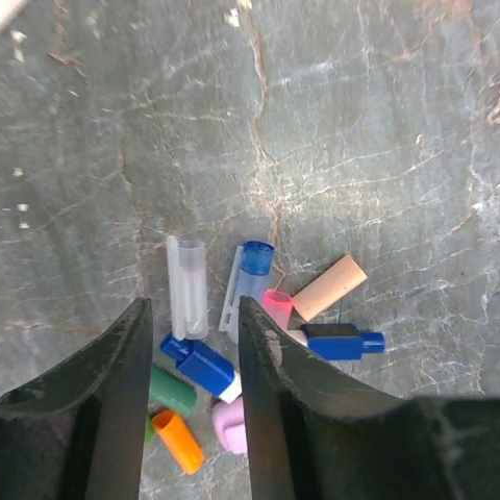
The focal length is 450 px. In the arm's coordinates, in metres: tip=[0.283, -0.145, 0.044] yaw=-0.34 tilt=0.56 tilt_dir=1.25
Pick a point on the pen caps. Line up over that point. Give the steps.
Pen caps: pixel (330, 288)
Where the gripper would land: (196, 278)
Error right in the picture ≈ 0.054 m
Error up in the picture ≈ -0.006 m
Picture right, in the arm's axes = (cos(yaw), sin(yaw)) = (cos(-0.34), sin(-0.34)) = (0.943, -0.333)
Picture up, in the arm's axes = (-sin(yaw), cos(yaw)) = (0.333, 0.943)
Move = error right × picture right + error up × picture up = 0.054 × (0.943, -0.333) + (-0.006) × (0.333, 0.943) = (0.049, -0.024) m
Target = tip + move = (0.283, -0.145) + (0.049, -0.024) = (0.332, -0.169) m
Distance to move = √(0.049² + (-0.024)²) = 0.055 m
Lined up already (within 0.02 m)? 0.055 ≥ 0.02, so no
